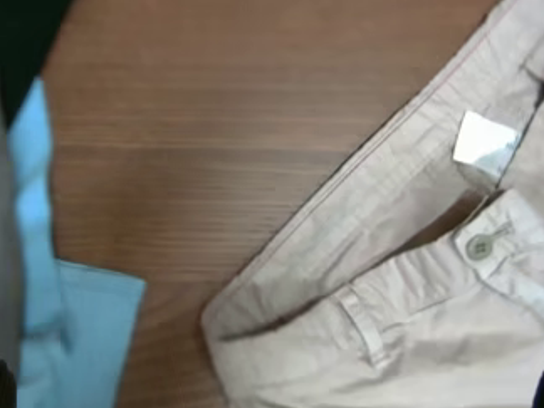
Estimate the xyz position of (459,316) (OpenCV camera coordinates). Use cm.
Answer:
(11.5, 6.9, 33.5)

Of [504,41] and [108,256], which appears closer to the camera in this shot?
[108,256]

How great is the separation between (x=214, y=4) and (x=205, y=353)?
0.239m

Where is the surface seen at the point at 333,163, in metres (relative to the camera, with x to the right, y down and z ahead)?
(0.042, -0.028, 0.378)

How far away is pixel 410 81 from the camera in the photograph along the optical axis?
0.387 metres

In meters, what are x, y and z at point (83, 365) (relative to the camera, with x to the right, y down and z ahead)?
(-0.121, 0.103, 0.350)

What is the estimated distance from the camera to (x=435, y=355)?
1.102ft

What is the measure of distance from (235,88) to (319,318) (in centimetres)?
16.5

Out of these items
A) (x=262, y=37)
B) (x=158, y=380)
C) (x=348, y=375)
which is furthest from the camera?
(x=262, y=37)

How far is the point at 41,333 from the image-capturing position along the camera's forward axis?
13.49 inches

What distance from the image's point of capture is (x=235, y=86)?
37.7 cm

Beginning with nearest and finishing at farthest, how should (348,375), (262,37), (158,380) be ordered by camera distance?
(348,375), (158,380), (262,37)

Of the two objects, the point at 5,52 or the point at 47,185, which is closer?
the point at 5,52

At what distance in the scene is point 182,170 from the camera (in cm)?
36.9

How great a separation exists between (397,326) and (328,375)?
0.169 ft

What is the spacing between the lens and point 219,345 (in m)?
0.348

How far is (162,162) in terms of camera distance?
36.9 centimetres

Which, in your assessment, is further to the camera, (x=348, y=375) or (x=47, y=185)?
(x=47, y=185)

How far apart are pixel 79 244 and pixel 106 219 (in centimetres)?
2.4

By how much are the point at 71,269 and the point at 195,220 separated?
0.086m

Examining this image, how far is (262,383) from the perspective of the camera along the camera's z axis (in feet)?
1.104

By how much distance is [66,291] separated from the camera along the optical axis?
354 millimetres
